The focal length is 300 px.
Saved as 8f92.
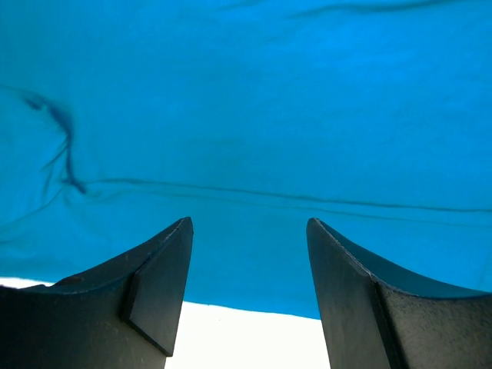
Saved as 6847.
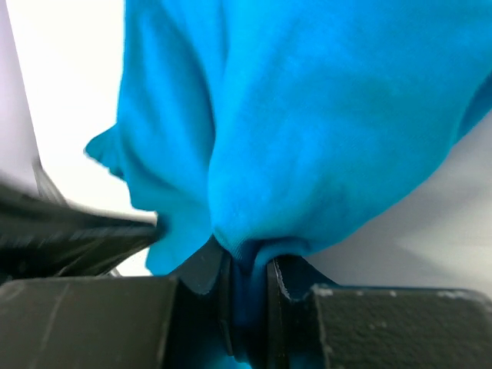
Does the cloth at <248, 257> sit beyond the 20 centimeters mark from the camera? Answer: no
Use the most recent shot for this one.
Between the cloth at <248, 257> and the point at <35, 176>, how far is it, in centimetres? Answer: 68.1 centimeters
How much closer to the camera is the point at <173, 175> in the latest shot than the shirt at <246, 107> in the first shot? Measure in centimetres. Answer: 7.5 centimeters
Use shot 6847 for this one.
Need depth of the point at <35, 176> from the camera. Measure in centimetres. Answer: 61.6 centimeters
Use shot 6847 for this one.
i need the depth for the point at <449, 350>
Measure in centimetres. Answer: 2.9 centimeters
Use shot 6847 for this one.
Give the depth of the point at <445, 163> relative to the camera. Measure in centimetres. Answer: 9.8 centimeters
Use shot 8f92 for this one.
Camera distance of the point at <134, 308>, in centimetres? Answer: 7.7 centimeters
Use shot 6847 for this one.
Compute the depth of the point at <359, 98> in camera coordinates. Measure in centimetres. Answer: 10.3 centimeters
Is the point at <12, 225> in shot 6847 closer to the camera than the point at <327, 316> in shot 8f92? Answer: no
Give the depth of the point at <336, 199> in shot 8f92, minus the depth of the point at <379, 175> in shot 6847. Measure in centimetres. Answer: 15.3 centimeters
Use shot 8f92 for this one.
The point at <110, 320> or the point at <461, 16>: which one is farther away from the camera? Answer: the point at <461, 16>
